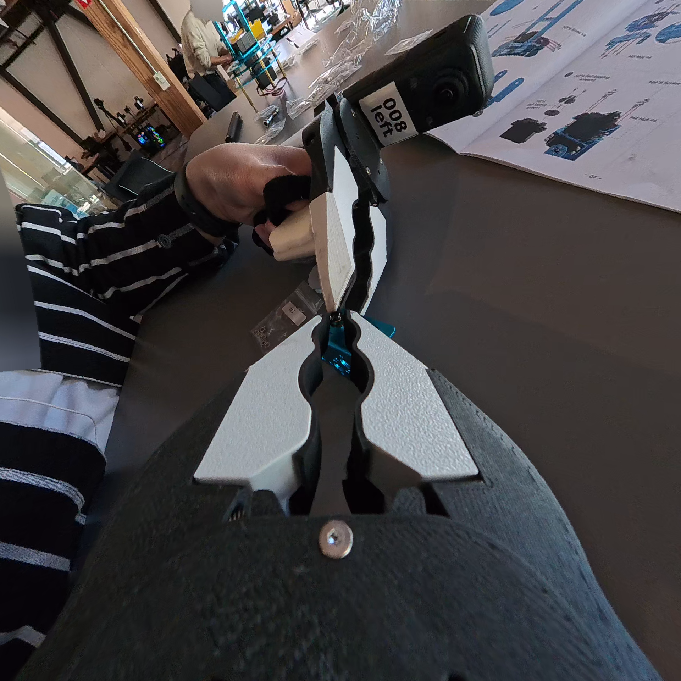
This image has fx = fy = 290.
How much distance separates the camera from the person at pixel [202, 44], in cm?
297.1 cm.
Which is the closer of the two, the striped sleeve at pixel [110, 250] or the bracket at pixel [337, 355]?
The bracket.
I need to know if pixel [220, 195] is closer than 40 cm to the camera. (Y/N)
Y.
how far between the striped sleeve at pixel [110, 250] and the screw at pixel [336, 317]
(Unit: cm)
30.2 cm.
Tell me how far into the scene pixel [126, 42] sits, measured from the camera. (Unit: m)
2.620 m.
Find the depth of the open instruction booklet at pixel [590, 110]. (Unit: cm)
20.0 cm.
